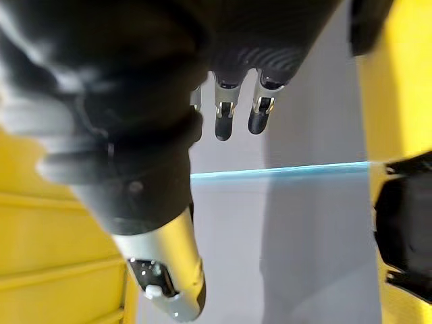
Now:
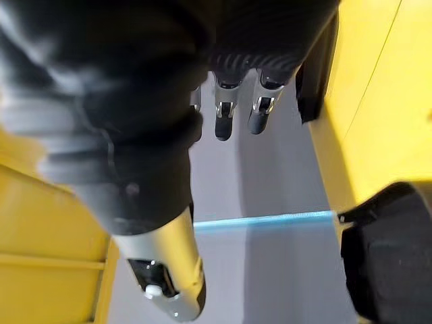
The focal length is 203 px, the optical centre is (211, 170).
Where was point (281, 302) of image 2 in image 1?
[294, 245]
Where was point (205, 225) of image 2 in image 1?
[222, 174]
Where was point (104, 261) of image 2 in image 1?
hidden
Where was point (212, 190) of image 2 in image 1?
[231, 139]
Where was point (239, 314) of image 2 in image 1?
[254, 253]
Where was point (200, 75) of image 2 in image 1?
on the gripper
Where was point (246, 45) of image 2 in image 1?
on the gripper
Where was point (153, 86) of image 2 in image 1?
on the gripper
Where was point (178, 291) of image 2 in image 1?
on the gripper
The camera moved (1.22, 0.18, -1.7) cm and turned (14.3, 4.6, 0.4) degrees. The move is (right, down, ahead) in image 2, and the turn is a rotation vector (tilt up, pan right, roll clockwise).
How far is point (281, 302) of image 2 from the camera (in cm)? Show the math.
Match in image 1: (294, 245)
Lens distortion: small
Corrected for the turn = (294, 245) rotated by (-14.3, -4.6, -0.4) degrees = (286, 306)
Shift in x = 286 - 281 = 5 px, too small to triangulate
Depth by eye ~ 68.3 cm
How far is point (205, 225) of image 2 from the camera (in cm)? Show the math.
Match in image 1: (222, 174)
Lens distortion: small
Corrected for the turn = (222, 174) rotated by (-14.3, -4.6, -0.4) degrees = (206, 226)
Shift in x = 206 - 205 = 1 px, too small to triangulate
Depth by eye ~ 89.9 cm
